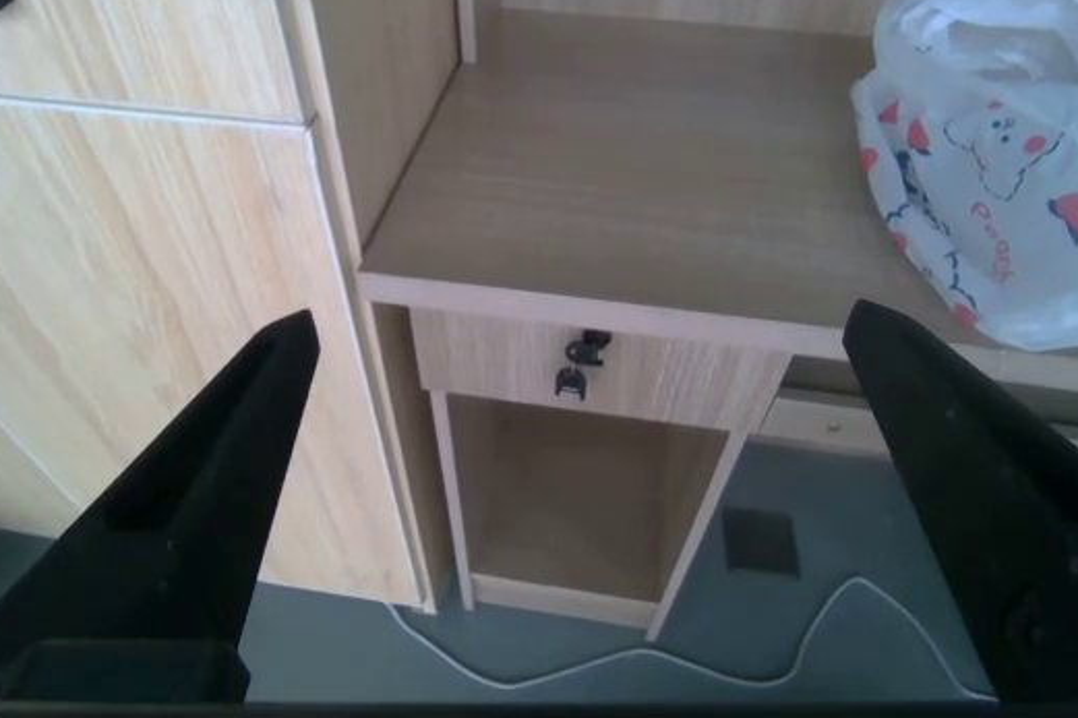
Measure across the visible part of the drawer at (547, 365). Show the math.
Real span ≈ 26.0 cm
Edges: (416, 349), (744, 390)
Apparent span = √((744 - 416)² + (390 - 349)²) = 331 px
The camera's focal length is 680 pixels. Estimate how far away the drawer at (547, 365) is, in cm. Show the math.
Distance = focal length × real span / apparent span = 680 × 26.0 / 331 = 53.4 cm
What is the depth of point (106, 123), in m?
0.415
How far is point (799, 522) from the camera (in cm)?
108.2
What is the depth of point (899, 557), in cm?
104.8
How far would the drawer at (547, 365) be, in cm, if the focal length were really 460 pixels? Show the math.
Distance = focal length × real span / apparent span = 460 × 26.0 / 331 = 36.1 cm
